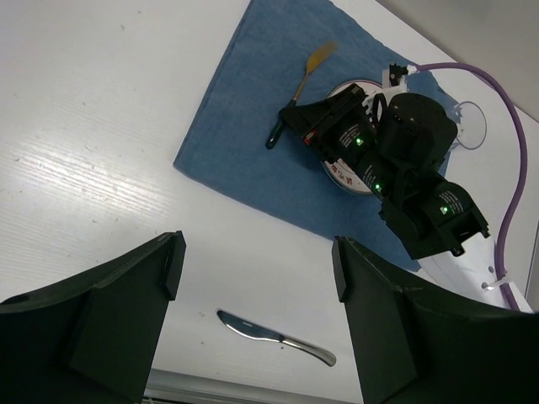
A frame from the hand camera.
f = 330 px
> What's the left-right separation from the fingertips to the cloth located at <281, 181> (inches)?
right by 0.9 inches
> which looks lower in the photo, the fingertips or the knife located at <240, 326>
the knife located at <240, 326>
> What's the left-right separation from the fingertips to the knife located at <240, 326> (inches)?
left by 1.5 inches
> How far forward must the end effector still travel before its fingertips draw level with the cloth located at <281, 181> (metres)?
around 0.271 metres
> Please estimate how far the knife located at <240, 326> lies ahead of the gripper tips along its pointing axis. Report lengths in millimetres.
around 88 millimetres
